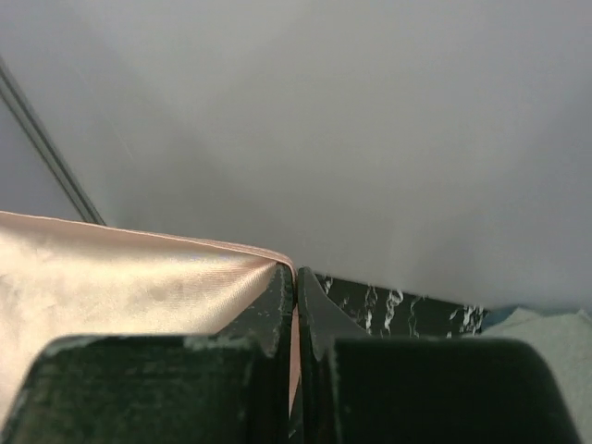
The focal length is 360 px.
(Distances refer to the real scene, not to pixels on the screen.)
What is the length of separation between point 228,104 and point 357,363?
0.574 meters

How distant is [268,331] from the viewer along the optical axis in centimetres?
8.0

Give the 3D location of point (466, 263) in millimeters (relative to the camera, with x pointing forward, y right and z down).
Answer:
(603, 279, 62)

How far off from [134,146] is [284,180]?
31.6cm

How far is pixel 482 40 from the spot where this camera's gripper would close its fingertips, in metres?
0.381

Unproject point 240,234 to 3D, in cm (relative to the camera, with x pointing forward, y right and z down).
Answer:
(77.3, -12.7, 1.8)

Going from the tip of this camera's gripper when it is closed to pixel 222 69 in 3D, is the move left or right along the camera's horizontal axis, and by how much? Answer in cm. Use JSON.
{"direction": "left", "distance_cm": 11.0}

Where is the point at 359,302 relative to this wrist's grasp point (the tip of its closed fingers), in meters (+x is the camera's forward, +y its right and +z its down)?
(0.548, 0.116, 0.127)

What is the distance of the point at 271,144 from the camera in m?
0.581

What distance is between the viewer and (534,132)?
1.408 feet

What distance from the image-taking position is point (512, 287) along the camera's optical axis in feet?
1.974

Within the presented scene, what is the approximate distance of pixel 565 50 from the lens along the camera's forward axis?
368mm

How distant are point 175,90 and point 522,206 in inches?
21.55

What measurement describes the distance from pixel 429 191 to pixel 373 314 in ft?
0.856

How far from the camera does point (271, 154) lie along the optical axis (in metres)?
0.595

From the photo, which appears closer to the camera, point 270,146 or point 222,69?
point 222,69

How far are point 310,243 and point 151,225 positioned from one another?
0.417 m

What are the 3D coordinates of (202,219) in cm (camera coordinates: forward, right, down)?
(78.7, -21.2, -1.4)

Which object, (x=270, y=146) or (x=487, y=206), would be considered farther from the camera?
(x=270, y=146)

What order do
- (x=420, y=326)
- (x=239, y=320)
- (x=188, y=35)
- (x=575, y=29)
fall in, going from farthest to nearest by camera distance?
(x=420, y=326), (x=188, y=35), (x=575, y=29), (x=239, y=320)

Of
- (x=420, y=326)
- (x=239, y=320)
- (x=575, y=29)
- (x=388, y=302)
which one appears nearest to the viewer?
(x=239, y=320)

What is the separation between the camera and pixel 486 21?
37.6cm

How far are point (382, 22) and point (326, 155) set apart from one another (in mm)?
200

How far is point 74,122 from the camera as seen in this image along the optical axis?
719 millimetres

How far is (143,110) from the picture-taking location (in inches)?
24.81

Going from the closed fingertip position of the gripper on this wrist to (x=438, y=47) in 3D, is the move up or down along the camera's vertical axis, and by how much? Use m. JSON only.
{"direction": "up", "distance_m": 0.222}

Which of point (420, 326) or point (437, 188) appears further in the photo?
point (420, 326)
